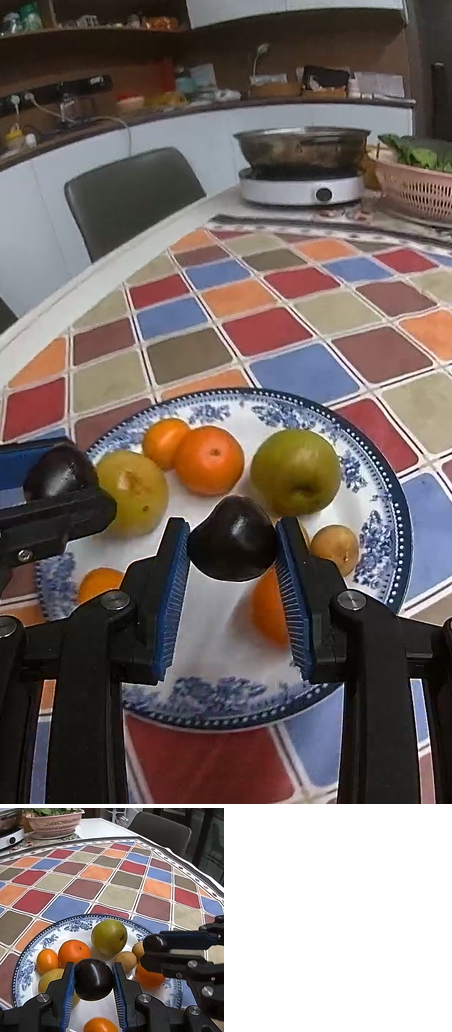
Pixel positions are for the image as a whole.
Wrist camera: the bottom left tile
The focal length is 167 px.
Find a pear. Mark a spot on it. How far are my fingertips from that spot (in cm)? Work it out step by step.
Where the fingertips would meet: at (93, 968), depth ≈ 13.1 cm
Pear: at (109, 936), depth ≈ 20.6 cm
Forward = object depth − fingertip depth = 20.6 − 13.1 = 7.5 cm
Right of the fingertips ≈ 2.0 cm
Down from the fingertips ≈ -2.0 cm
Distance = √(forward² + right² + down²) = √(7.5² + 2.0² + (-2.0)²) = 8.0 cm
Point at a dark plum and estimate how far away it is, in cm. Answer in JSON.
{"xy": [94, 979], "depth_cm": 10.0}
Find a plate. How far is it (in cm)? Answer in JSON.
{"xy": [30, 962], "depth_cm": 21.0}
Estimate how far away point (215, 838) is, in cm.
97.1
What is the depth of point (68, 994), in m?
0.086
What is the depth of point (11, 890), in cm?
34.7
